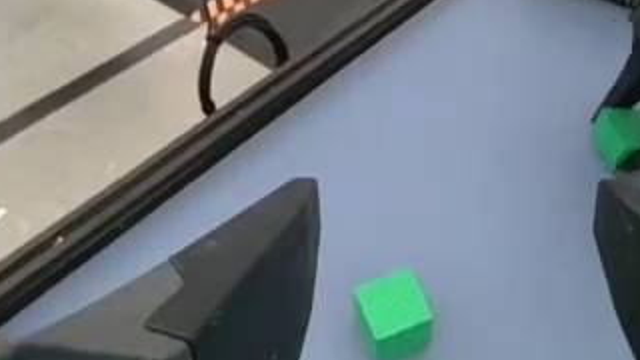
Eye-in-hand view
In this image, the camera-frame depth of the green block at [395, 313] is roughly 301 millimetres.
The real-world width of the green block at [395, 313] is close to 33 millimetres.
